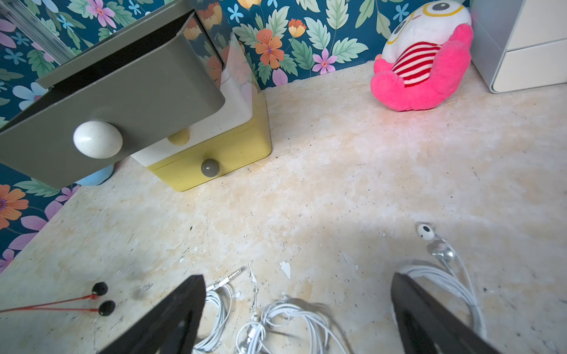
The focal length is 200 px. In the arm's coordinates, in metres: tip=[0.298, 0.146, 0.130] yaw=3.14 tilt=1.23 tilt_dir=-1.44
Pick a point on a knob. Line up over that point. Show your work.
Knob: at (97, 138)
Spot straight below the gripper: (340, 324)
Error right in the picture ≈ -0.146 m
Error up in the picture ≈ 0.097 m
Picture right, in the arm's axes = (cos(yaw), sin(yaw)) = (cos(3.14), sin(3.14)) = (-1.000, 0.002)
Picture up, in the arm's axes = (-sin(yaw), cos(yaw)) = (-0.002, -1.000)
Move = error right * picture right + error up * picture up = -0.146 * (-1.000, 0.002) + 0.097 * (-0.002, -1.000) = (0.146, -0.097) m
Goal = tip + move = (0.298, 0.146) + (0.146, -0.097) = (0.444, 0.049) m
Length of the move = sqrt(0.146^2 + (-0.097)^2) = 0.175 m
Lined up before moving (within 0.02 m)? 0.175 >= 0.02, so no
